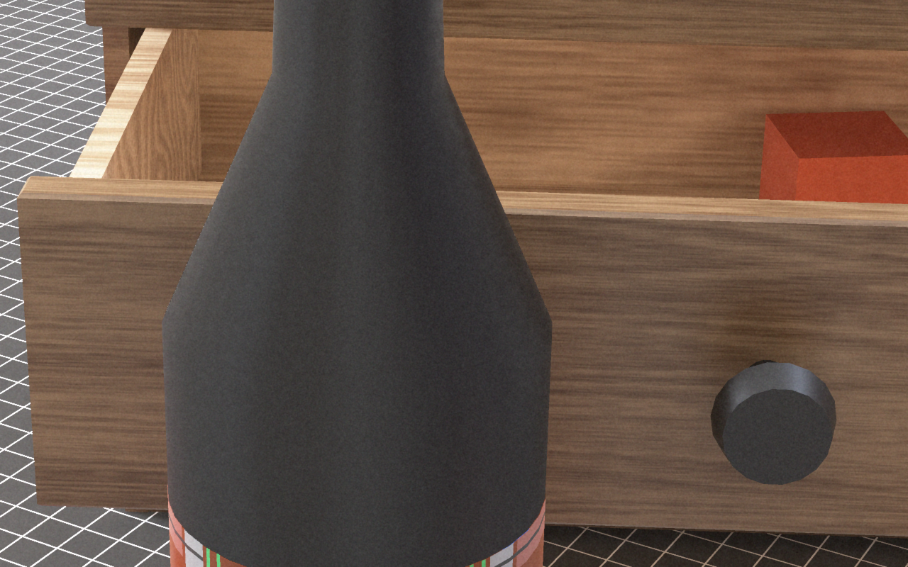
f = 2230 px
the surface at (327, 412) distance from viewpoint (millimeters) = 401
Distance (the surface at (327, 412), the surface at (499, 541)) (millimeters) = 48
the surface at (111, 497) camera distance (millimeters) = 533
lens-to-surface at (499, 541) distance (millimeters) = 426
